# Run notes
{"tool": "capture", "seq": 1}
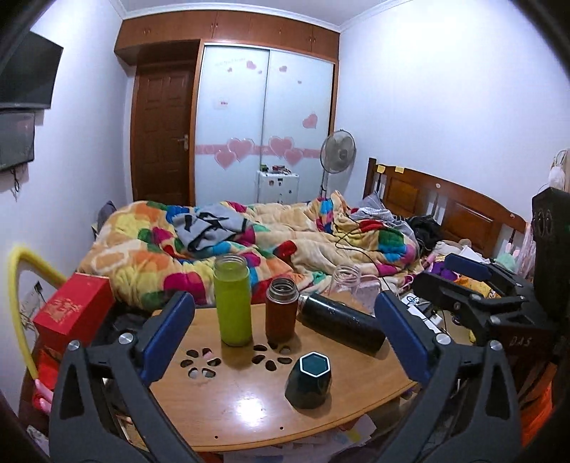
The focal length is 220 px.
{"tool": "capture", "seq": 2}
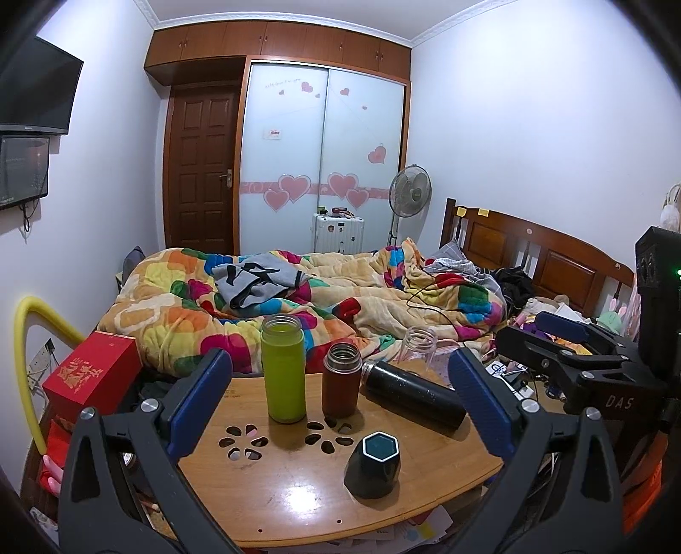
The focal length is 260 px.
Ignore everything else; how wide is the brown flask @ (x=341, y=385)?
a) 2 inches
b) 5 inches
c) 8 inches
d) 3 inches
a
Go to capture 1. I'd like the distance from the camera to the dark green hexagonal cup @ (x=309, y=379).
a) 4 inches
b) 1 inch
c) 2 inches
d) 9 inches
d
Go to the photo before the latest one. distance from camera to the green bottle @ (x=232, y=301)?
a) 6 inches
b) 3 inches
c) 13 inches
c
